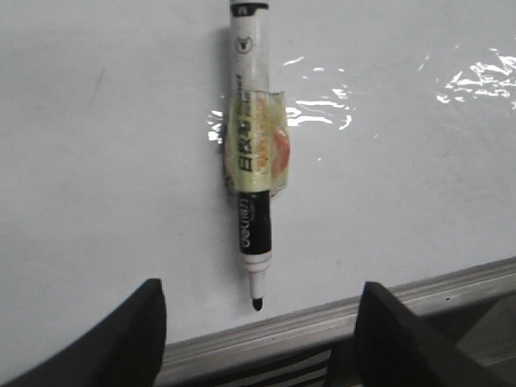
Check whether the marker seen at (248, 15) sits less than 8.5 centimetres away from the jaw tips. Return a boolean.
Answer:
false
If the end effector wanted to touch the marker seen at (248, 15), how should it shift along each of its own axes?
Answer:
left: 0.4 centimetres, up: 7.7 centimetres and forward: 7.7 centimetres
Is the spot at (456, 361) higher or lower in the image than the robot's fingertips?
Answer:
lower
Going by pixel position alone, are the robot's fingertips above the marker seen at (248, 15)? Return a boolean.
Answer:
false
